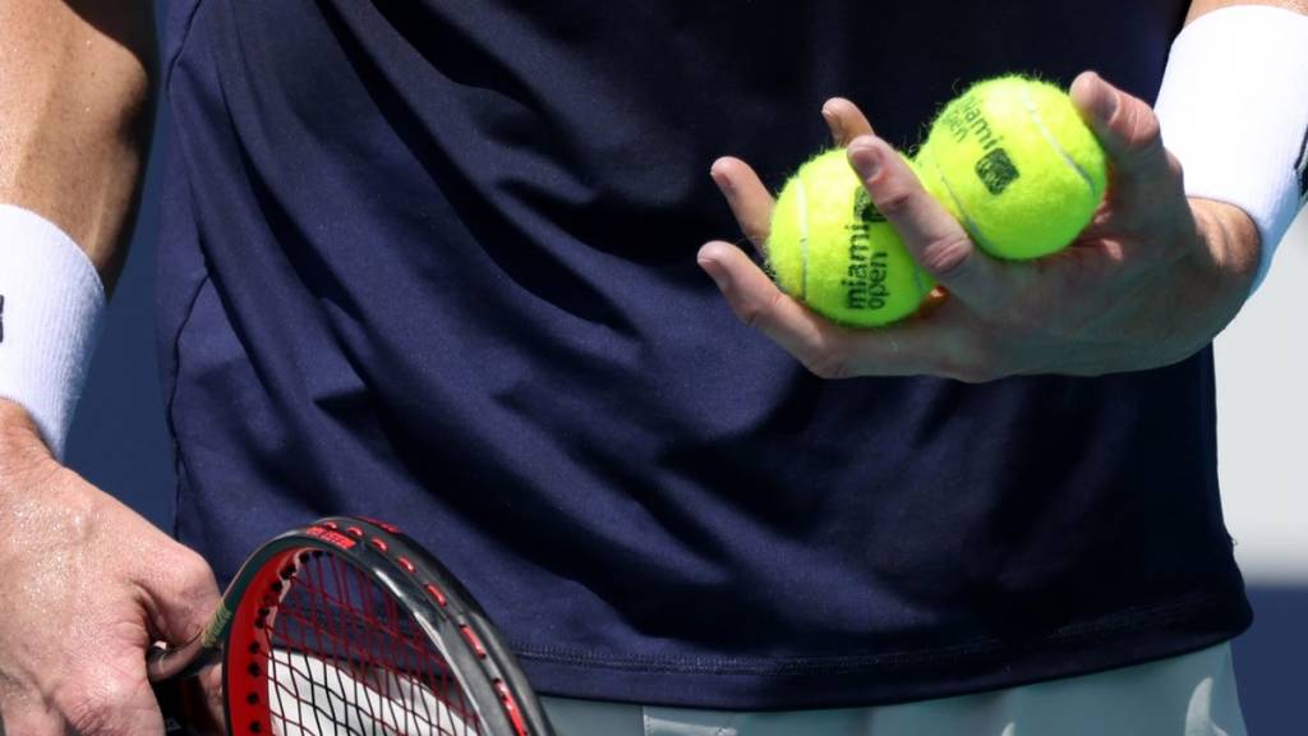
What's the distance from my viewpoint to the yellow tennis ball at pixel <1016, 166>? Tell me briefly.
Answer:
The depth of the yellow tennis ball at pixel <1016, 166> is 3.5 ft.
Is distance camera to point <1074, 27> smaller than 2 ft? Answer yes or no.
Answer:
no
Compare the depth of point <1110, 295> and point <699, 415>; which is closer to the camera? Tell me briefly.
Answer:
Looking at point <1110, 295> and point <699, 415>, what sits nearer the lens is point <1110, 295>.
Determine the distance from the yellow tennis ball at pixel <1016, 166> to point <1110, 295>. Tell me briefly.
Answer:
The estimated distance from point <1110, 295> to the yellow tennis ball at pixel <1016, 166> is 0.2 ft.
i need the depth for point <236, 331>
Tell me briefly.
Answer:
Looking through the camera, point <236, 331> is about 4.4 ft away.
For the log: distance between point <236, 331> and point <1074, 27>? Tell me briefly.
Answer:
Measured point to point, point <236, 331> and point <1074, 27> are 1.3 ft apart.
